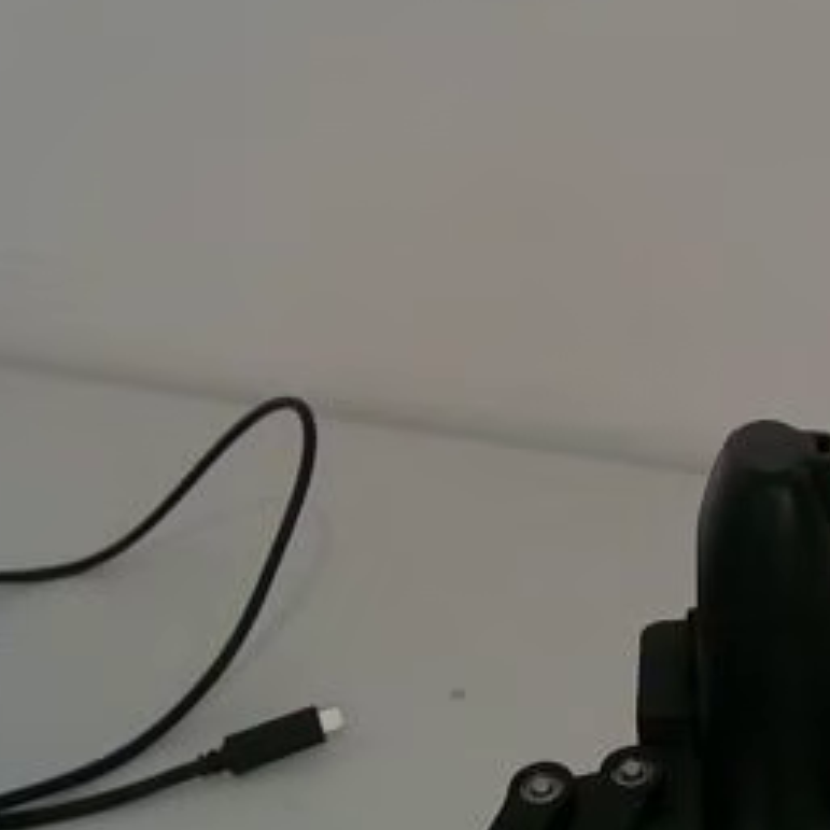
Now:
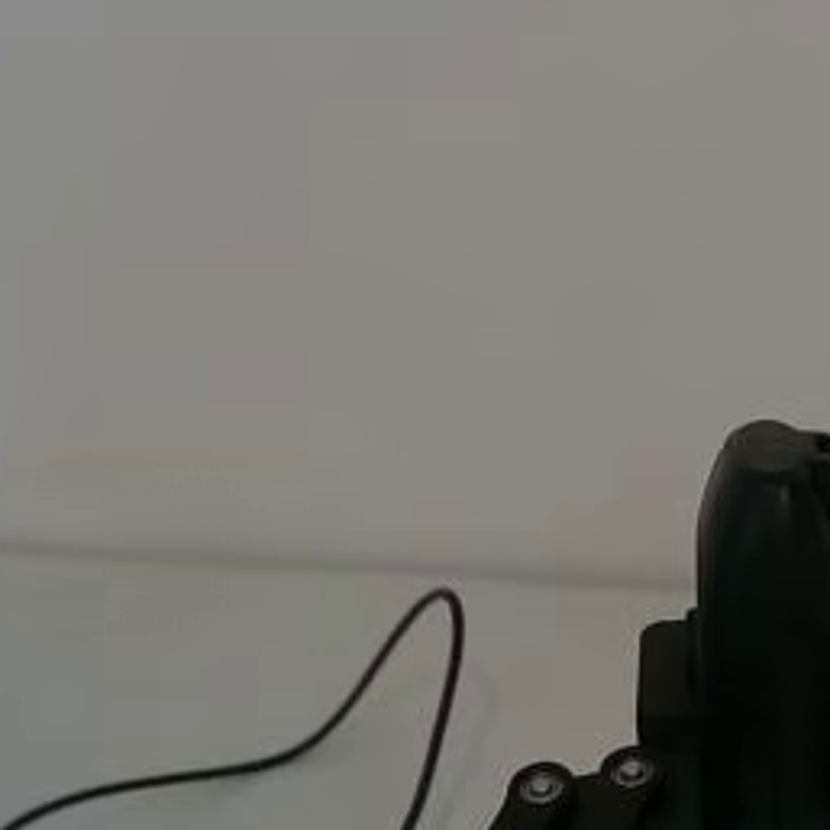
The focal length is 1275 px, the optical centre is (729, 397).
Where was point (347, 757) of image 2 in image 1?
[162, 569]
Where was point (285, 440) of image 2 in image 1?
[116, 232]
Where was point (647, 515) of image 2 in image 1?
[519, 356]
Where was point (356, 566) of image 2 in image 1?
[183, 385]
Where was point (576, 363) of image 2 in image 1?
[463, 177]
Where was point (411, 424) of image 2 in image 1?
[266, 228]
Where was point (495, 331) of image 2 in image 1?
[376, 130]
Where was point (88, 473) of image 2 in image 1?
out of view
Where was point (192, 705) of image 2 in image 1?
out of view
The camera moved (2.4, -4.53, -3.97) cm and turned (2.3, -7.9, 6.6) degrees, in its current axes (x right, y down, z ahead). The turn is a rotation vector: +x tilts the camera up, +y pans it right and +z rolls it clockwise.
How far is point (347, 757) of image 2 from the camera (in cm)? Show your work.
Same point in image 1: (162, 569)
Lens distortion: small
Without the rotation = (162, 569) rotated by (-2.3, 7.9, -6.6) degrees = (383, 664)
Disparity in y = 664 - 757 = -93 px
Pixels from centre = 664 - 397 = 267 px
Depth = (focal length · move down - pixels from centre · move ahead) / disparity = (1275 · (-4.53) - 267 · (-3.97)) / (-93) = (-5775.75 - (-1059.99)) / (-93) = -4715.76 / (-93) = 50.7 cm
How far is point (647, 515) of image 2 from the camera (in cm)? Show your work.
Same point in image 1: (519, 356)
Lens distortion: small
Without the rotation = (519, 356) rotated by (-2.3, 7.9, -6.6) degrees = (696, 421)
Disparity in y = 421 - 515 = -94 px
Pixels from centre = 421 - 397 = 24 px
Depth = (focal length · move down - pixels from centre · move ahead) / disparity = (1275 · (-4.53) - 24 · (-3.97)) / (-94) = (-5775.75 - (-95.28)) / (-94) = -5680.47 / (-94) = 60.4 cm
